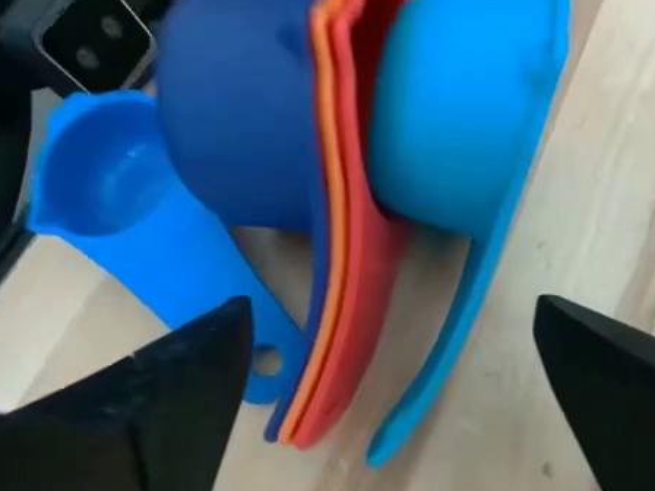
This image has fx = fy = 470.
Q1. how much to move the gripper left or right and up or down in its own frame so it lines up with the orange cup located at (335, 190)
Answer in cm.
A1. 1.3 centimetres to the left, then 2.5 centimetres up.

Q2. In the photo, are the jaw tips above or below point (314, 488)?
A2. Above.

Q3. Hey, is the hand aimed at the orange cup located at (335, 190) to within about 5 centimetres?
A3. Yes.

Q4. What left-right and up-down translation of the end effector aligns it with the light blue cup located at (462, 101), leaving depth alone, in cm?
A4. 1.7 centimetres to the right, then 4.6 centimetres up.

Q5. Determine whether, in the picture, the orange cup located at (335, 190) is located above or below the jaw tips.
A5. Above.

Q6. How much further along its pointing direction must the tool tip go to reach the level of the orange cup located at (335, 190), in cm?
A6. Around 1.5 centimetres.

